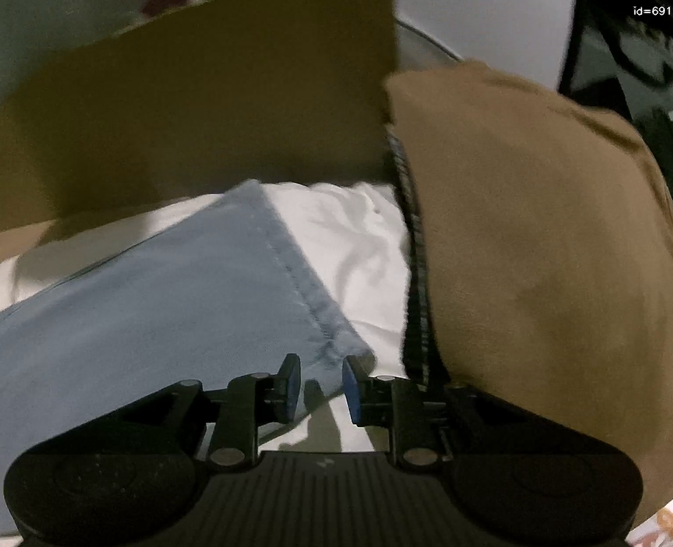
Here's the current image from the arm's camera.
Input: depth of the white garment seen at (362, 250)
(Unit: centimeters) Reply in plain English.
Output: Its depth is about 25.4 cm.
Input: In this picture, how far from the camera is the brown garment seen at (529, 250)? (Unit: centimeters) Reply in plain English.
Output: 12.6 cm.
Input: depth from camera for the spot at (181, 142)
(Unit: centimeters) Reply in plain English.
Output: That's 29.9 cm.
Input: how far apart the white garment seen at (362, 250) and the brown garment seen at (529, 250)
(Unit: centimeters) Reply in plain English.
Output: The distance is about 14.4 cm.
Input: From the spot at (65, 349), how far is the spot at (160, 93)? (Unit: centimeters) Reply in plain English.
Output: Roughly 24.7 cm in a straight line.
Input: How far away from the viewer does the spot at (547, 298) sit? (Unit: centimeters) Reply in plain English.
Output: 11.9 cm or so.
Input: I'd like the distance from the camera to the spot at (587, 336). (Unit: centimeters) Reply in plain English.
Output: 11.2 cm from the camera.
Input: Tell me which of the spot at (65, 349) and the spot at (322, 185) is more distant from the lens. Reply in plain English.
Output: Looks like the spot at (322, 185).
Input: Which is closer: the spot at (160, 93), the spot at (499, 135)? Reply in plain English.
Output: The spot at (499, 135), I think.
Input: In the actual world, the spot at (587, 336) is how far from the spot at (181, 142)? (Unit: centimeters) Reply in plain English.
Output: I get 36.9 cm.
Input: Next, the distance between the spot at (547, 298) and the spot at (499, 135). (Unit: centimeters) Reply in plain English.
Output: About 9.6 cm, straight-line.
